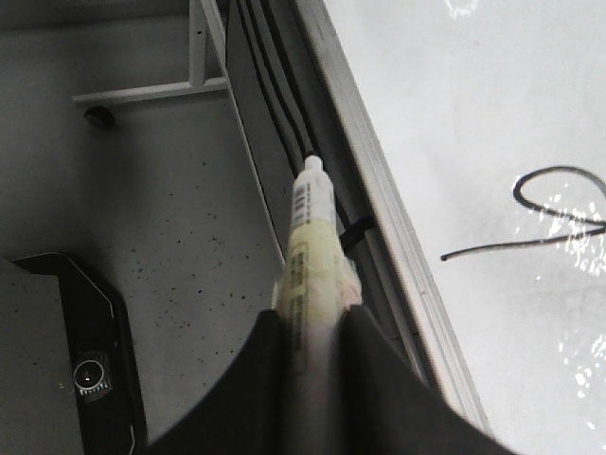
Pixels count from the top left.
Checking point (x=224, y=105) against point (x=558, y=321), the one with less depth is point (x=558, y=321).
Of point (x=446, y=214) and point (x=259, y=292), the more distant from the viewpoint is point (x=259, y=292).
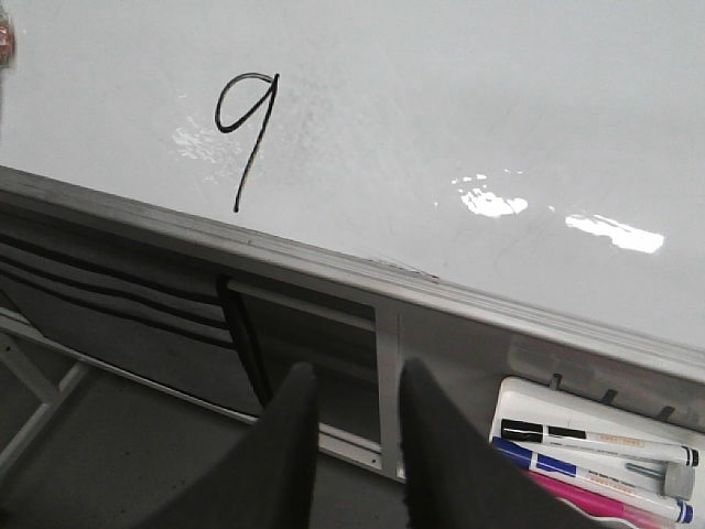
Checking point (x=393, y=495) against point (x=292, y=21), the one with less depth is point (x=292, y=21).
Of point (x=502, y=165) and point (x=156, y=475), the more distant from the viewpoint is point (x=156, y=475).
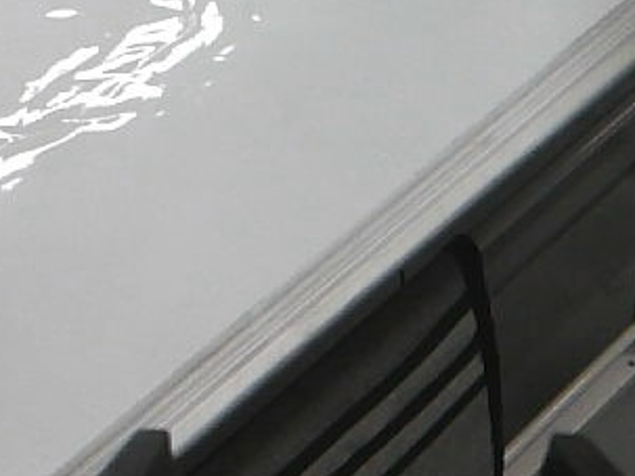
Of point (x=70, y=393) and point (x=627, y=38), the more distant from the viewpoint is point (x=627, y=38).
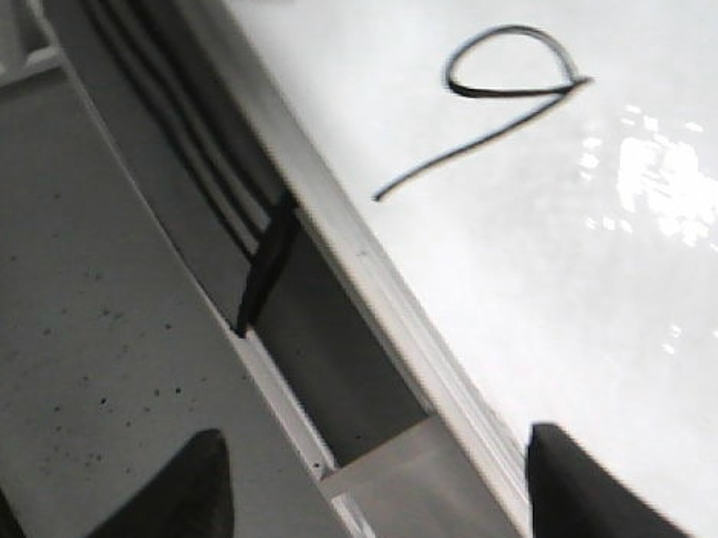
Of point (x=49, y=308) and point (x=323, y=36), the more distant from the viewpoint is point (x=49, y=308).
